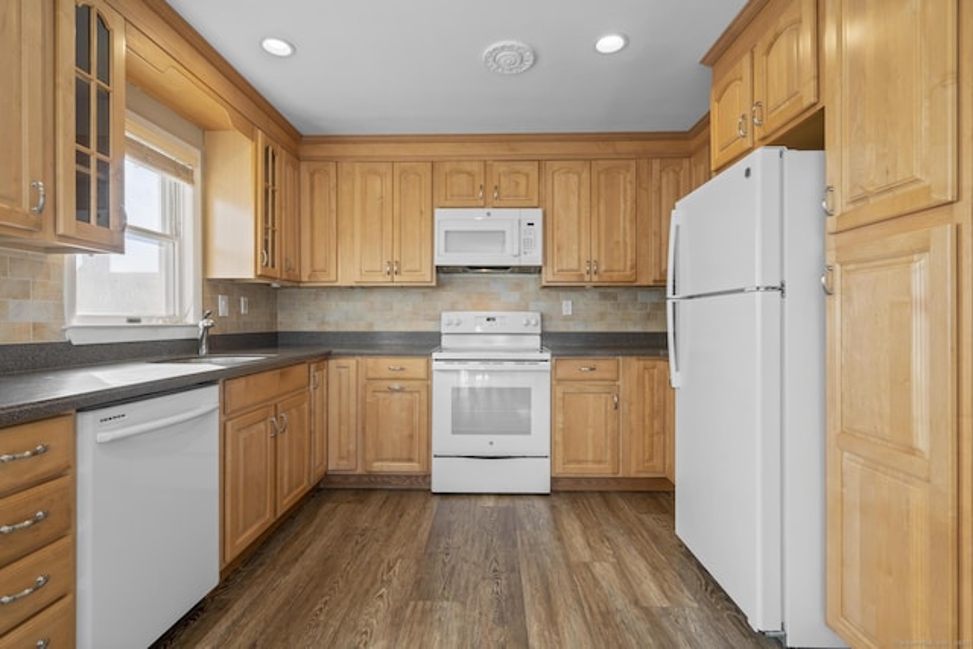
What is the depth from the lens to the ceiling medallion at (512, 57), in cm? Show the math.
Edge pixels: (482, 57), (536, 57)
Actual size parallel to the image plane ≈ 25.8 cm
Size in pixels = 536 - 482 = 54 px
Focal length ≈ 490 px
Depth = focal length * actual size / size in pixels = 490 * 25.8 / 54 = 234.1 cm
